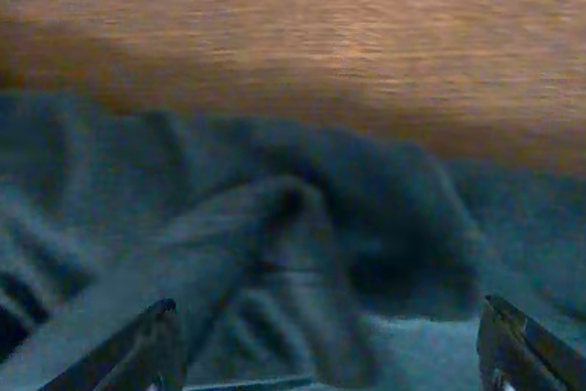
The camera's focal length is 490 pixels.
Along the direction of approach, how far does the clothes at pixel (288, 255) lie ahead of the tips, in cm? About 2.1 cm, forward only.
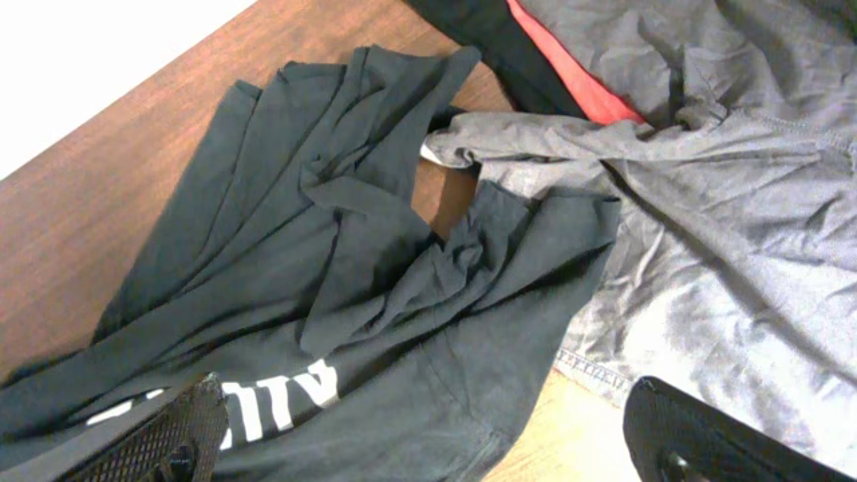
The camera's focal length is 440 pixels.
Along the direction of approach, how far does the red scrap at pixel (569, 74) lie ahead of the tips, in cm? About 34.2 cm, forward only.
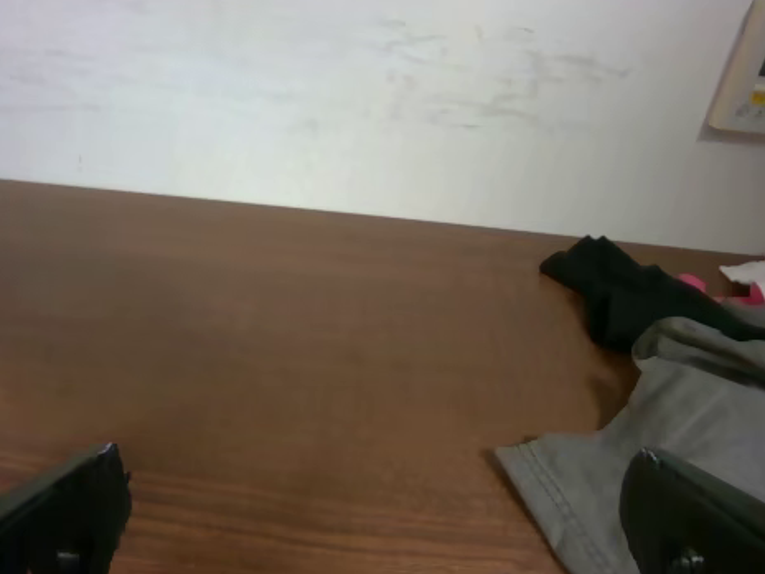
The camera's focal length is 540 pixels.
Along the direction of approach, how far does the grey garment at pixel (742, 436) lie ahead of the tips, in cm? About 16.2 cm, forward only.
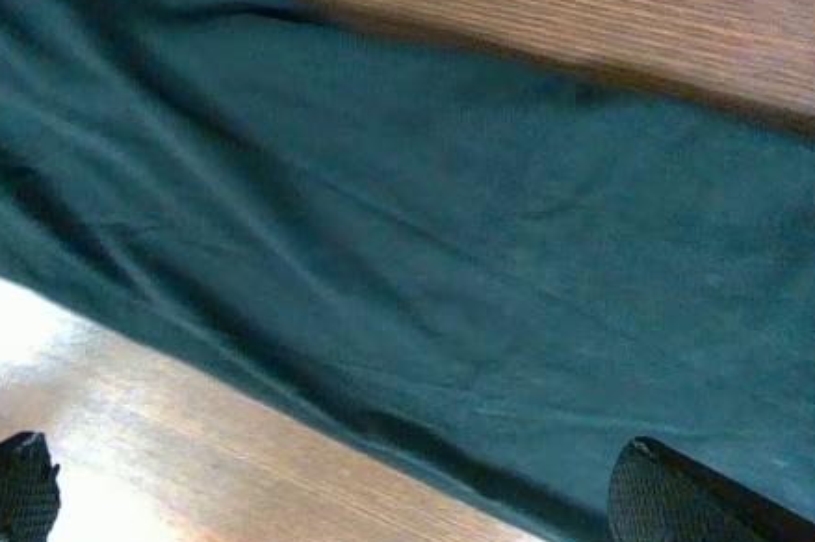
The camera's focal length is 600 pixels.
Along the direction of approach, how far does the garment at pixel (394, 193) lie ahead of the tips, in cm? About 16.8 cm, forward only.
